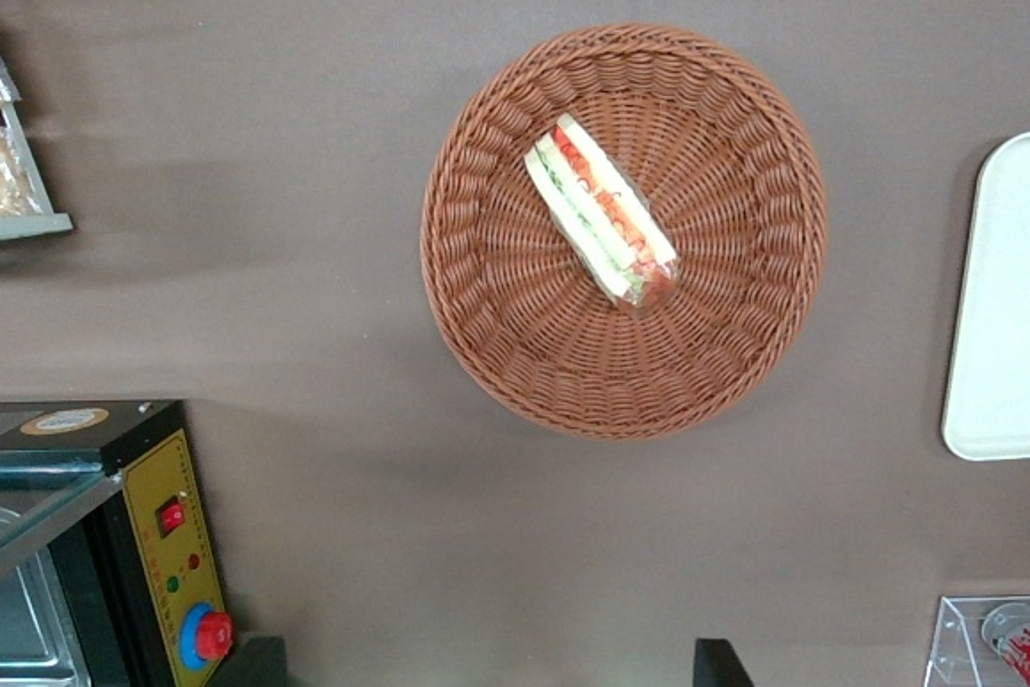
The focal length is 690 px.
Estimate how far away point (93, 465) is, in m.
0.492
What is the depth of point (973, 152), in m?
0.521
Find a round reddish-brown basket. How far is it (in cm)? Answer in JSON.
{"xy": [490, 330], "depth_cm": 55.4}
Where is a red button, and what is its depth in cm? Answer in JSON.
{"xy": [171, 517], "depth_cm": 57.9}
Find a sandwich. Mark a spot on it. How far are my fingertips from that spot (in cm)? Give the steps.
Where the fingertips would meet: at (496, 648), depth ≈ 16.3 cm
Sandwich: at (600, 209), depth ≈ 45.3 cm
Forward = object depth - fingertip depth = 45.3 - 16.3 = 29.0 cm
Right of the fingertips ≈ 4.7 cm
Down from the fingertips ≈ -19.6 cm
Distance = √(forward² + right² + down²) = √(29.0² + 4.7² + (-19.6)²) = 35.3 cm
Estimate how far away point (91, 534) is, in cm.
49.8
